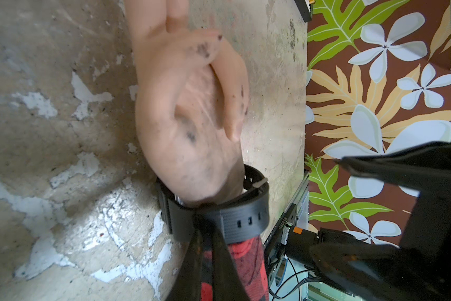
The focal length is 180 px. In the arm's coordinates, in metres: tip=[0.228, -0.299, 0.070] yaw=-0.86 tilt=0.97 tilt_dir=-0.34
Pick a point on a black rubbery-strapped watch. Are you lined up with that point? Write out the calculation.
Black rubbery-strapped watch: pixel (240, 217)
Where the gripper would land if it went straight down: (181, 227)
Offset right in the image ≈ 0.013 m
Offset up in the image ≈ 0.010 m
Image right, in the arm's axes = (cos(yaw), sin(yaw)) = (cos(-0.86), sin(-0.86)) = (0.652, -0.758)
Image up, in the arm's axes = (-sin(yaw), cos(yaw)) = (0.758, 0.652)
Move = offset right * image right + offset up * image up = 0.013 * (0.652, -0.758) + 0.010 * (0.758, 0.652) = (0.016, -0.003) m
New position = tip + move = (0.228, -0.299) + (0.016, -0.003) = (0.244, -0.302) m
Distance to move = sqrt(0.016^2 + (-0.003)^2) = 0.016 m
Lined up (within 0.02 m)? 0.016 < 0.02, so yes
